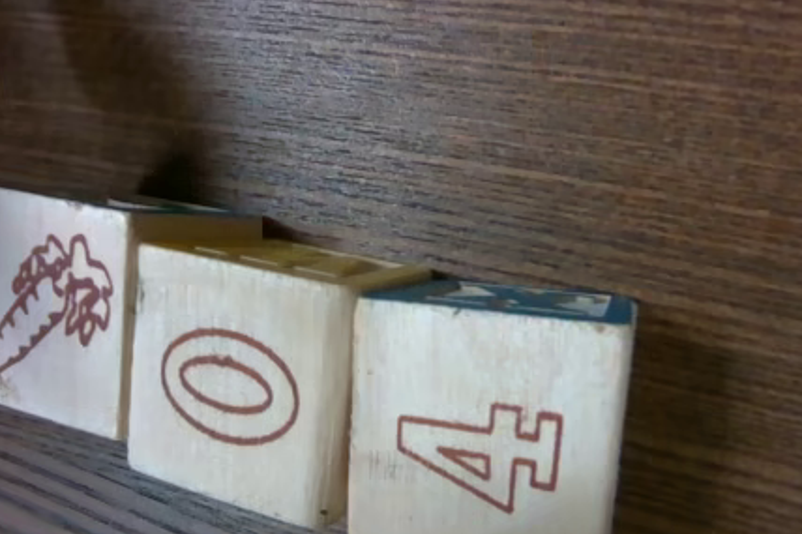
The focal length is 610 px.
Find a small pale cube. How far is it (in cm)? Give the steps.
Pixel: (45, 248)
Edges: (81, 430), (109, 209)
Apparent span = √((109 − 81)² + (430 − 209)²) = 223 px
Real span ≈ 3.0 cm
Depth = focal length × real span ÷ apparent span = 610 × 3.0 ÷ 223 = 8.2 cm
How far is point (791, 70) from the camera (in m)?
0.077
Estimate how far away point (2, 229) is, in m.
0.078
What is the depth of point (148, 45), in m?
0.103
